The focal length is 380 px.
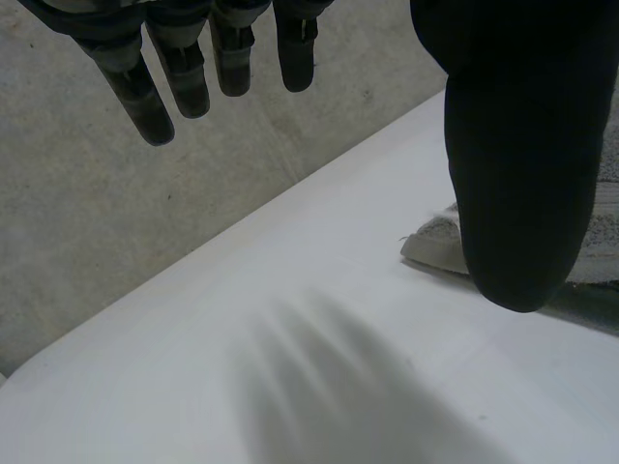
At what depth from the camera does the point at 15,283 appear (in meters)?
0.574

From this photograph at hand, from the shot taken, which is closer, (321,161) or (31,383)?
(31,383)

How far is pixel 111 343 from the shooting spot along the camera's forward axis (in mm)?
501

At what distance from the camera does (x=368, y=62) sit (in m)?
0.733

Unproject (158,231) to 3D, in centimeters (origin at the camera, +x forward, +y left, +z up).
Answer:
(64.0, 25.7, 0.6)

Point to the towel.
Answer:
(431,242)

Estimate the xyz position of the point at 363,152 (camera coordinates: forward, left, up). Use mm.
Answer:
(686, -95, 150)

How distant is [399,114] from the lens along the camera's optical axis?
0.779 meters

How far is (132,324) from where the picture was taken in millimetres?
522

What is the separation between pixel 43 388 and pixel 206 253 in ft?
0.914

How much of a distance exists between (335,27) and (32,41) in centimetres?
47.9

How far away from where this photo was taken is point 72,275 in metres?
0.601

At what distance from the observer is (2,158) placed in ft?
1.772

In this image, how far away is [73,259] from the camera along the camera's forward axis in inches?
23.55

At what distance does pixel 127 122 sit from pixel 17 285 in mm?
301

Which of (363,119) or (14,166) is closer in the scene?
(14,166)

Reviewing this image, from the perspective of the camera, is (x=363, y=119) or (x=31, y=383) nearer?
(x=31, y=383)

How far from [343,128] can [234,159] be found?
22.3 cm
